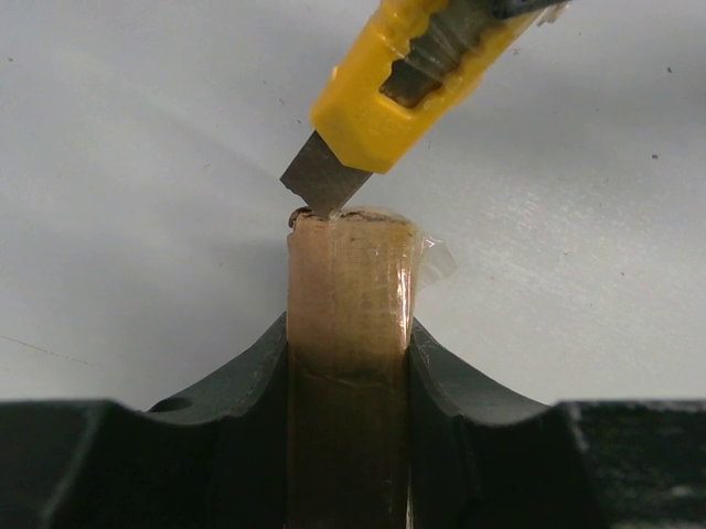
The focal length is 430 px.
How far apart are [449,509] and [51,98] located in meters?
0.29

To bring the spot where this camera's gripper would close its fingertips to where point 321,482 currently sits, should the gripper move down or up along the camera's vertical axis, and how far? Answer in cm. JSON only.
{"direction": "down", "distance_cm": 3.9}

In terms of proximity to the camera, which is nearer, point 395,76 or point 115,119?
point 395,76

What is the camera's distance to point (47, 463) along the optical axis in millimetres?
31

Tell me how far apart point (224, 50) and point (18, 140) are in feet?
0.43

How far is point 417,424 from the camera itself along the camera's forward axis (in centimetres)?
10.5

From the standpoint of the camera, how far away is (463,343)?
238 mm

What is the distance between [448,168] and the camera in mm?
239

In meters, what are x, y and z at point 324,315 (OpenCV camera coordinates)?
(-0.009, 0.013, 0.116)

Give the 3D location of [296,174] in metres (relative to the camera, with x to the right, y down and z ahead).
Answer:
(-0.015, -0.024, 0.110)

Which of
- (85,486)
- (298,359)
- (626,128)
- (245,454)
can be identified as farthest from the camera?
(626,128)

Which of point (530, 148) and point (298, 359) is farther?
point (530, 148)

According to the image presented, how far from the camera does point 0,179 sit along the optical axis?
0.25 metres

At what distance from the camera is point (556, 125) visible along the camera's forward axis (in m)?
0.24

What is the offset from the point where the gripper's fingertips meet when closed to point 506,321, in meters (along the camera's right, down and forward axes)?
(0.085, 0.012, 0.088)

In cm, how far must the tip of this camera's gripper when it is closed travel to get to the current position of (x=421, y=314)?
9.8

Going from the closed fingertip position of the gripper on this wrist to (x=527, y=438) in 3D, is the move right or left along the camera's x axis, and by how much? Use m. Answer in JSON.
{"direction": "right", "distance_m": 0.019}

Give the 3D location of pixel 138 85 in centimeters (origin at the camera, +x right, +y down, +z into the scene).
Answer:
(-12.5, -10.5, 24.5)

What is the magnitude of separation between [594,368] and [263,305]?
187 mm

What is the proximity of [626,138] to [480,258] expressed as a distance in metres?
0.10

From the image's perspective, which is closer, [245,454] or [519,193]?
[245,454]

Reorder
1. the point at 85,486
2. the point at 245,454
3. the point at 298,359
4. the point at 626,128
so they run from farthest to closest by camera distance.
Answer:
the point at 626,128 → the point at 298,359 → the point at 245,454 → the point at 85,486

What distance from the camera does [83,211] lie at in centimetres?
24.6

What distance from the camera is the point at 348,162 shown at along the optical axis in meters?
0.10

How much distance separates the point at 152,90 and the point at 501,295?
0.23 metres

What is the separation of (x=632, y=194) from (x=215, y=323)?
0.24 metres

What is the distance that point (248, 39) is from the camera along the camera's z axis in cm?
24.3
